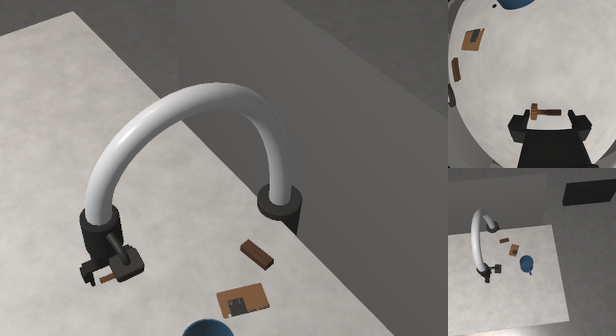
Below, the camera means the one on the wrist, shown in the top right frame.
How far is it, along the gripper's heading, from the fingertips to the block? Round it.
Answer: 1 centimetre
What distance is the card from the robot's fingertips?
a) 11 centimetres b) 23 centimetres c) 5 centimetres
Answer: b
Tell me which way, left or right, the TCP should go for the block.
a) left b) right
Answer: a
